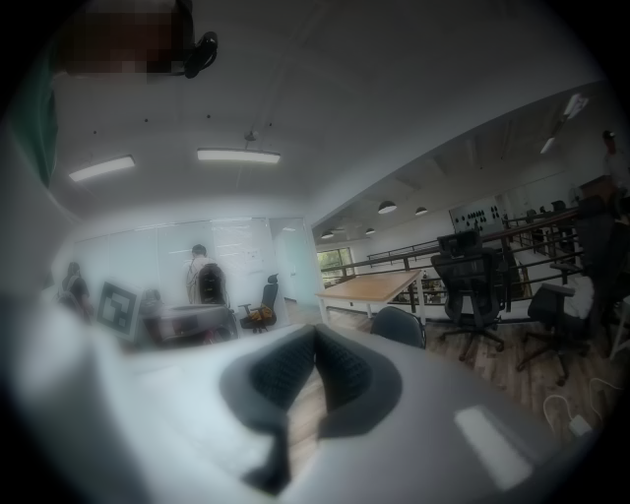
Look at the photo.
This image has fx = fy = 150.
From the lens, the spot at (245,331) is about 2.2 m away.
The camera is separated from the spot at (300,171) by 3.7 m.
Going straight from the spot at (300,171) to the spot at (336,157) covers 1.3 m.
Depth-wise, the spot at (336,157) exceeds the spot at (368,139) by 0.7 m.
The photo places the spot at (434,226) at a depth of 5.3 m.
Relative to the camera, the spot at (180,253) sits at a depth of 2.1 m.
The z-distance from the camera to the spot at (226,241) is 2.6 m.
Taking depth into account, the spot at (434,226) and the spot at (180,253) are 8.2 m apart.
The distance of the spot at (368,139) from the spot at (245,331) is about 3.9 m.
